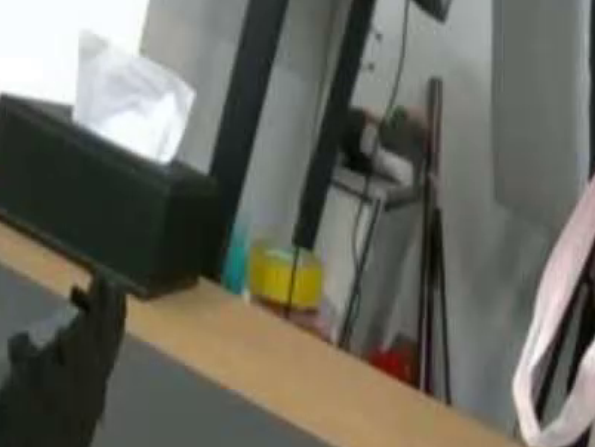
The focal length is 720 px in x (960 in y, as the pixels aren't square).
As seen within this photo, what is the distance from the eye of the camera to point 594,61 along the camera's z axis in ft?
5.348

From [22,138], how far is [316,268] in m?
0.493

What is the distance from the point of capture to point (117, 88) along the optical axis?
0.781 meters

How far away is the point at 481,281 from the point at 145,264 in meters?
2.363

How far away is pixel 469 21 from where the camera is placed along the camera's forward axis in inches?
114.07

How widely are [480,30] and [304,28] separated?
5.893ft

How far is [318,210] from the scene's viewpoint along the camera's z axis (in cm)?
155.2

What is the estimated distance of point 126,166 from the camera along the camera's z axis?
0.727 metres

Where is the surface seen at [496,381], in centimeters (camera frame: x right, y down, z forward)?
(82.7, 49.1, 290.2)

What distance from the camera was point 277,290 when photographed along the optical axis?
110.4 centimetres

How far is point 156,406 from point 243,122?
1.705 ft

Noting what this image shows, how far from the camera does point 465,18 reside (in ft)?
9.528

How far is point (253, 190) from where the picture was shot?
1215 millimetres

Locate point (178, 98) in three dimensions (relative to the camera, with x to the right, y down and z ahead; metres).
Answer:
(-0.122, -0.096, 0.773)

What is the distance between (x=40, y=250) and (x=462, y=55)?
2410 mm

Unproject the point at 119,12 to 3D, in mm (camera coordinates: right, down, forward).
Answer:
(-212, -188, 908)

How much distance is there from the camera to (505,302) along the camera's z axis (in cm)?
288.0
